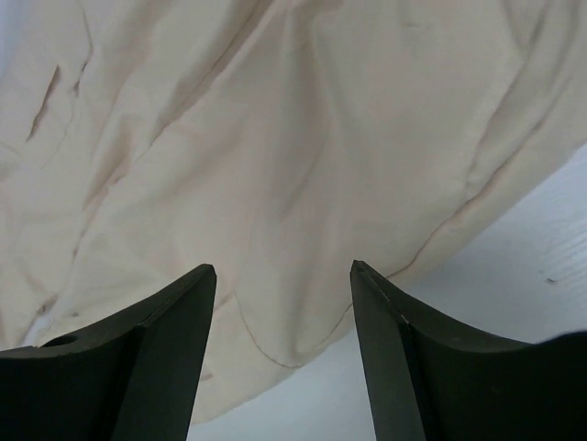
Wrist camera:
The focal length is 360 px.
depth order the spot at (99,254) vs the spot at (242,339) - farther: spot at (99,254)
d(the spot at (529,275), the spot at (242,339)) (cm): 24
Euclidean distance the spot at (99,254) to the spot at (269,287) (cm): 22
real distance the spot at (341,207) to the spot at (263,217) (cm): 7
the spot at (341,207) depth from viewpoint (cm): 26
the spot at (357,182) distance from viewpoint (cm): 25
